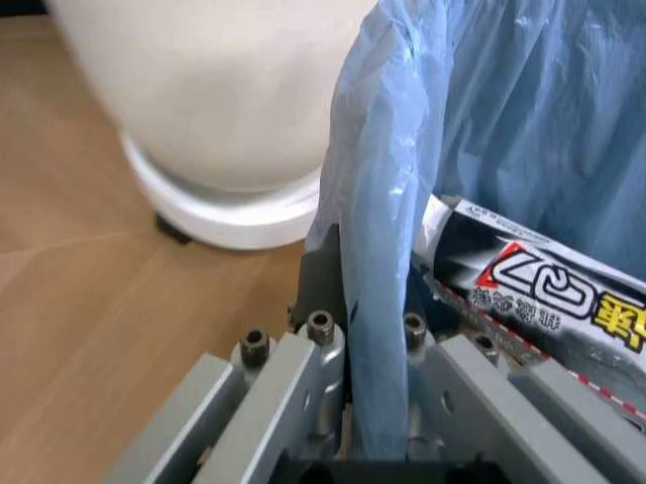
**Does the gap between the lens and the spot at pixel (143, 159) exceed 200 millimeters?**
yes

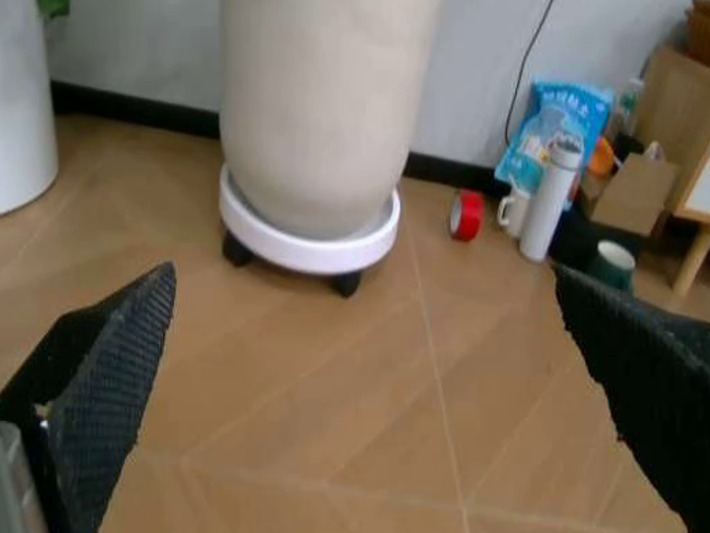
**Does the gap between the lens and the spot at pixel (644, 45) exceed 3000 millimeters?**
no

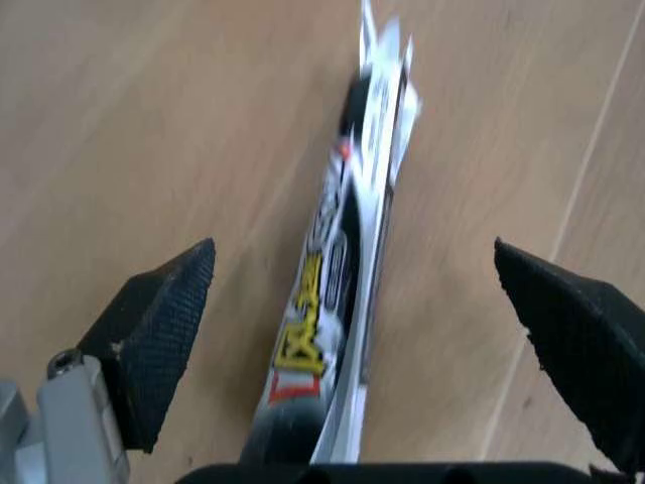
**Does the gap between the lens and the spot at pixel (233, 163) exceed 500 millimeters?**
no

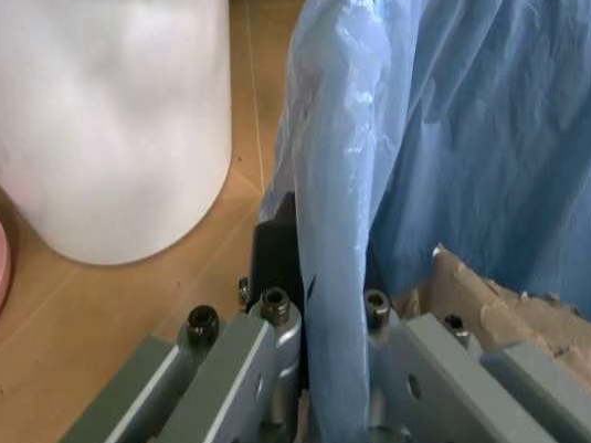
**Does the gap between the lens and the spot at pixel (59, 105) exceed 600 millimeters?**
no

